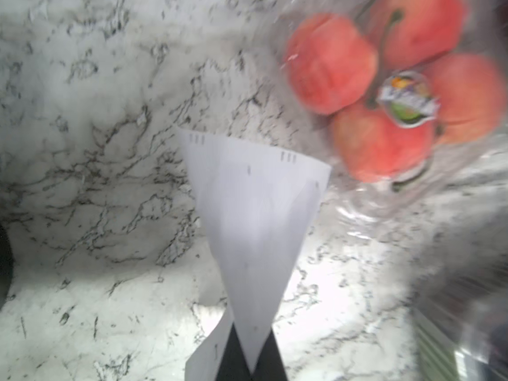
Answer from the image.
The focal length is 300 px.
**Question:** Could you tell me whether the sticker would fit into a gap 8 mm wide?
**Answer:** No

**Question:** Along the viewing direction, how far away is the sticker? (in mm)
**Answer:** 121 mm

